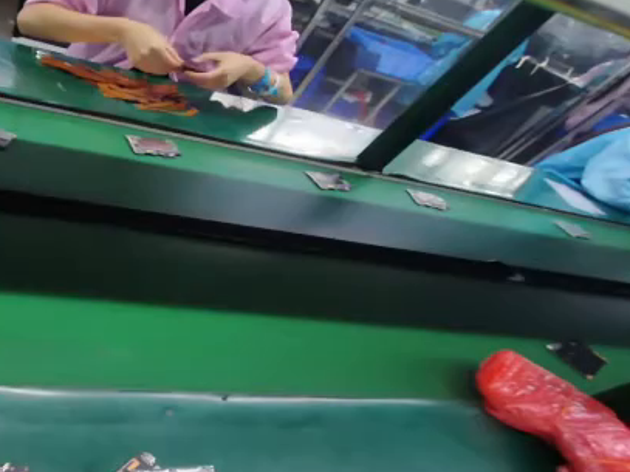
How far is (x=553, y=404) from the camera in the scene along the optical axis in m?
0.668

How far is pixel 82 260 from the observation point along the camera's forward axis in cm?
51.6

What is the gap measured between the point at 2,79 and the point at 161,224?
48.9 cm

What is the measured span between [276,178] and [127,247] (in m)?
0.454

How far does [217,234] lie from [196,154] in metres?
0.291

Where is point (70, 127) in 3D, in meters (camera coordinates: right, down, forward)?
(-0.382, -0.237, 0.739)

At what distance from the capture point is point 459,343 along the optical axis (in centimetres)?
77.0

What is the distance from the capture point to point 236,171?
2.970ft

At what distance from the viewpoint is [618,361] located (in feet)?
3.185

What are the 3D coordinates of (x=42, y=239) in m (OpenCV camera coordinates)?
(-0.307, 0.000, 0.512)

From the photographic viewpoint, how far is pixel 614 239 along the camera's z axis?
1.647 metres

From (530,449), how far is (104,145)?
0.775 meters

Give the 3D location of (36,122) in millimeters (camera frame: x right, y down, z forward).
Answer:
(-419, -241, 698)

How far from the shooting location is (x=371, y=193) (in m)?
1.123

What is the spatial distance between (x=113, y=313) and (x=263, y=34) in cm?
95.5

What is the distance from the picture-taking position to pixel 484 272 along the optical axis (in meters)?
1.009

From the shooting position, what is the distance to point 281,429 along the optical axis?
1.533 ft
